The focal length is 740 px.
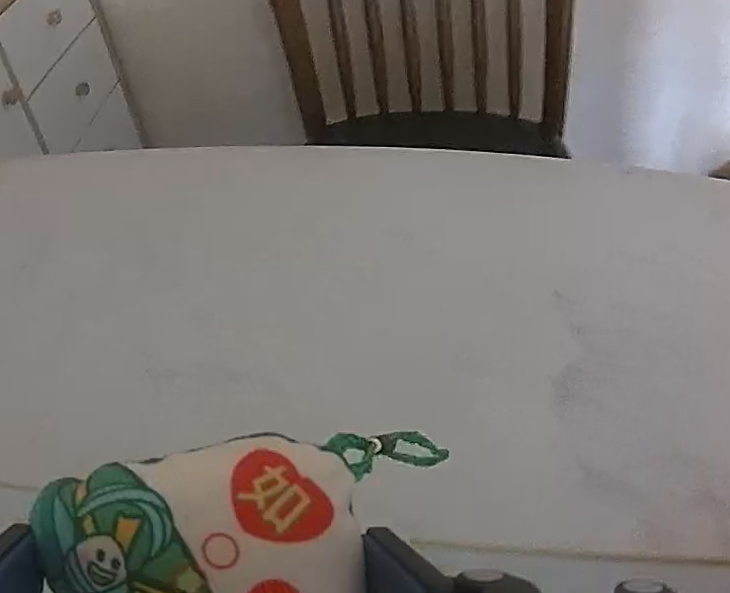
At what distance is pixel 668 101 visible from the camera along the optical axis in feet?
3.873

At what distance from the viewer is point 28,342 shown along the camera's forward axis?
0.437 meters

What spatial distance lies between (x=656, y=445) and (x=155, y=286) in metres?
0.317

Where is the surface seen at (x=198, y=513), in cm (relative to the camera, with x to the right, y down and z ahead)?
(-2.8, 3.8, 12.2)

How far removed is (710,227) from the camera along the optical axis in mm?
460

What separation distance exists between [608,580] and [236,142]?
116.7cm

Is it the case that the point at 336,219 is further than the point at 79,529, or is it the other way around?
the point at 336,219

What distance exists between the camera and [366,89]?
1159mm

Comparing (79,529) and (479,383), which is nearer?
(79,529)

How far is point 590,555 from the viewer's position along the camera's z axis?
1.036 ft

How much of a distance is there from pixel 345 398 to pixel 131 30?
1.028 meters

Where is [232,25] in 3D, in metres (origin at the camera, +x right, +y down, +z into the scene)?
(-0.205, -0.461, 1.169)

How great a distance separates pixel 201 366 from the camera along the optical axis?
0.411 m

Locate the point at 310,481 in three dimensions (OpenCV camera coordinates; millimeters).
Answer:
(-9, 33, 130)

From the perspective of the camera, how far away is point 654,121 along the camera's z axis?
1212 millimetres

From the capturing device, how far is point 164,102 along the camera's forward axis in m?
1.288

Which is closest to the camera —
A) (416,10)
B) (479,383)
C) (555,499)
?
(555,499)

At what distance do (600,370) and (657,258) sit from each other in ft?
0.339

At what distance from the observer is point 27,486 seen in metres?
0.360

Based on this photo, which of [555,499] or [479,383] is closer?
[555,499]

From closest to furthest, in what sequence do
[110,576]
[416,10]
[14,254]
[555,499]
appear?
[110,576] → [555,499] → [14,254] → [416,10]

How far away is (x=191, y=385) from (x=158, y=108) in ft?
3.345

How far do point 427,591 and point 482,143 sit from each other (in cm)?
103.8
